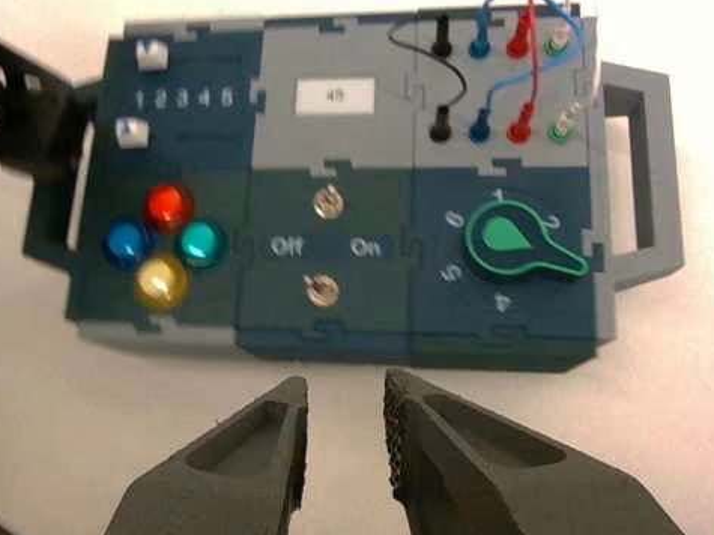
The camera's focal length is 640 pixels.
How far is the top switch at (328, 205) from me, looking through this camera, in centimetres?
38.3
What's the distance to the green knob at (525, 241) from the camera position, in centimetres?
35.4
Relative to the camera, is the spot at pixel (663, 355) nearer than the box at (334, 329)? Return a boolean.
false
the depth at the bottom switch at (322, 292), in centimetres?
36.9
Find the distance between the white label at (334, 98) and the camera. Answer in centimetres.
40.3
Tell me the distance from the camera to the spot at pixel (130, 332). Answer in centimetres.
37.5
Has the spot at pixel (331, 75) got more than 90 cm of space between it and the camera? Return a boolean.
false
